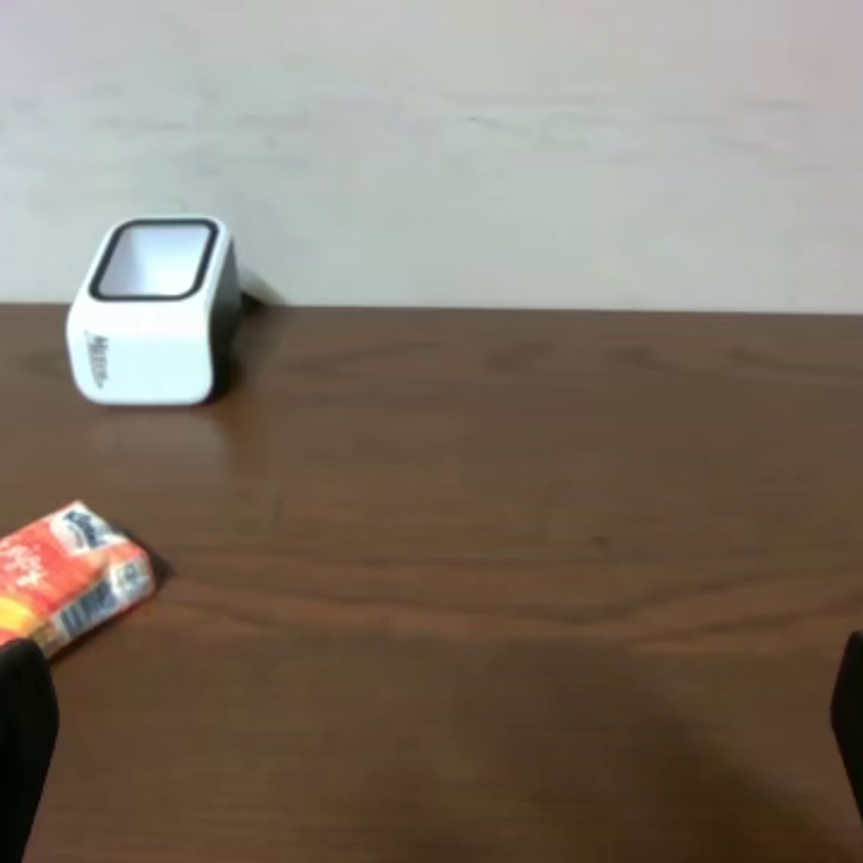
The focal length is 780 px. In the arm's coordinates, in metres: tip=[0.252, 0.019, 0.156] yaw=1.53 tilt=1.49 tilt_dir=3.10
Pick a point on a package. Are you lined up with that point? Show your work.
Package: at (63, 576)
Spot straight below the gripper: below the picture
Gap right in the picture ≈ -0.156 m
Gap up in the picture ≈ 0.179 m
Picture right, in the arm's axes = (cos(yaw), sin(yaw)) = (cos(1.53), sin(1.53)) = (0.041, 0.999)
Picture up, in the arm's axes = (-sin(yaw), cos(yaw)) = (-0.999, 0.041)
Move = gap right × picture right + gap up × picture up = -0.156 × (0.041, 0.999) + 0.179 × (-0.999, 0.041) = (-0.185, -0.149) m
Goal = tip + move = (0.252, 0.019) + (-0.185, -0.149) = (0.067, -0.130) m
Length of the move = √((-0.185)² + (-0.149)²) = 0.238 m
Lined up (within 0.02 m)? 0.238 ≥ 0.02, so no
